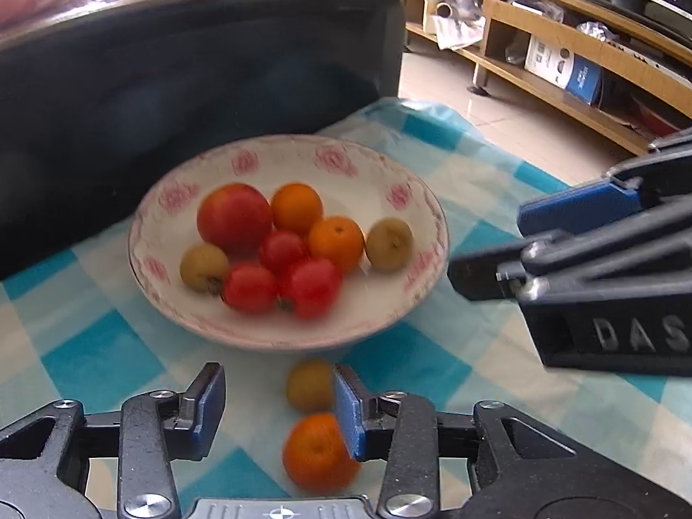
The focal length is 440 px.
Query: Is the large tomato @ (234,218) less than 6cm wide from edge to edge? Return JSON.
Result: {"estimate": true}
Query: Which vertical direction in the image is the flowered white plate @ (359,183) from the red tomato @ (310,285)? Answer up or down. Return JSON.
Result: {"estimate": "up"}
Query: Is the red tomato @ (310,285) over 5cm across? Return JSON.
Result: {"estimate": false}
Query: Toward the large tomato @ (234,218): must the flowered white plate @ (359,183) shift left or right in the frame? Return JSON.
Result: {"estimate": "left"}
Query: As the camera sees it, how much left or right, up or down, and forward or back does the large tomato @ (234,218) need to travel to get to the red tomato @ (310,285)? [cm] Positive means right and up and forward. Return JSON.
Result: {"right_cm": 4.0, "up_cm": -3.6, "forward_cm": -2.7}
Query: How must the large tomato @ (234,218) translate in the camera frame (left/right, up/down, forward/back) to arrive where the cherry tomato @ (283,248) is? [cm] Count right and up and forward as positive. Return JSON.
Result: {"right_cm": 2.7, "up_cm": -1.7, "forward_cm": -0.7}
